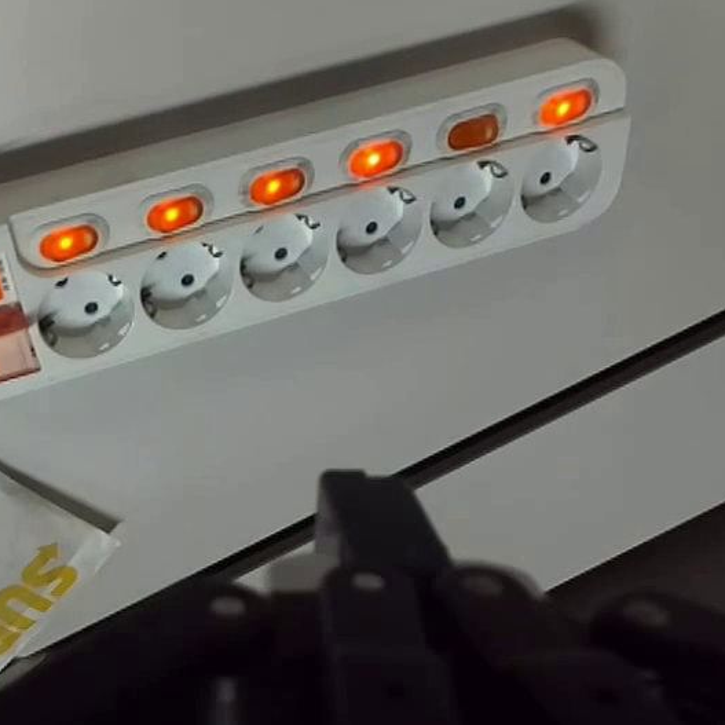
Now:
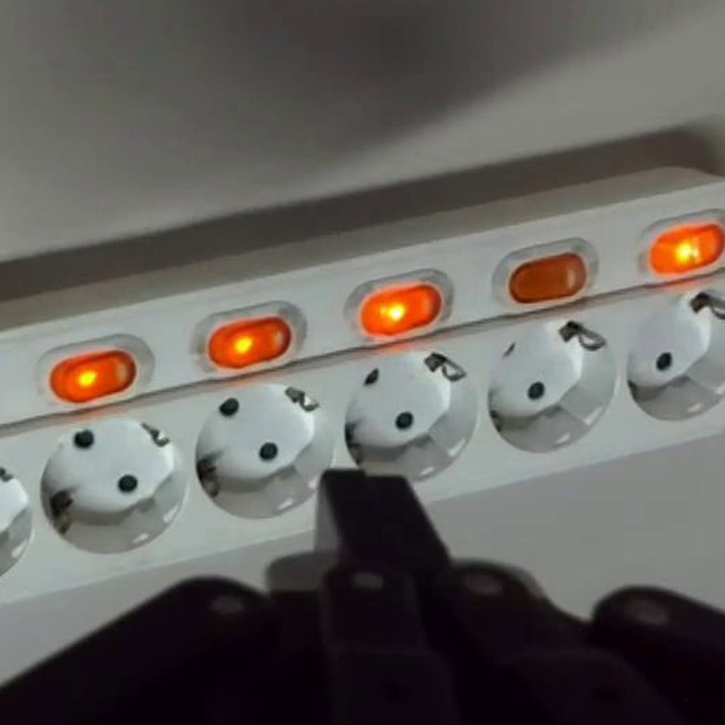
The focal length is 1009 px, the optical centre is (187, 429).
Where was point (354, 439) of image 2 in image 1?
[340, 243]
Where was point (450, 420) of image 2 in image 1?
[402, 227]
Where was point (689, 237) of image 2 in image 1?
[567, 99]
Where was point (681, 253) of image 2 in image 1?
[561, 110]
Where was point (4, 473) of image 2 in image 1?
[112, 280]
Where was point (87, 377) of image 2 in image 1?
[171, 215]
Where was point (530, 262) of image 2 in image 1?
[462, 121]
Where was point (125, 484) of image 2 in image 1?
[186, 280]
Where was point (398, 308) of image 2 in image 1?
[374, 158]
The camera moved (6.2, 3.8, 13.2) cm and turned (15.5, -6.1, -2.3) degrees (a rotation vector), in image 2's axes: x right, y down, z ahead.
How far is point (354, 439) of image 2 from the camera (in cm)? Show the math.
In image 1: (340, 243)
Lens distortion: small
With the camera's turn undone = (340, 243) rotated by (-15.5, 6.1, 2.3) degrees = (452, 526)
Parallax in x = 452 - 354 = 98 px
Pixels from centre = 452 - 187 = 265 px
Depth = (focal length × move right - pixels from centre × move ahead) / parallax = (1009 × 6.2 - 265 × 13.2) / 98 = (6255.8 - 3498) / 98 = 2757.8 / 98 = 28.1 cm
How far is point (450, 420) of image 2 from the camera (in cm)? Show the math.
In image 1: (402, 227)
Lens distortion: small
With the camera's turn undone = (402, 227) rotated by (-15.5, 6.1, 2.3) degrees = (516, 512)
Parallax in y = 512 - 420 = 92 px
Pixels from centre = 512 - 429 = 83 px
Depth = (focal length × move down - pixels from centre × move ahead) / parallax = (1009 × 3.8 - 83 × 13.2) / 92 = (3834.2 - 1095.6) / 92 = 2738.6 / 92 = 29.8 cm
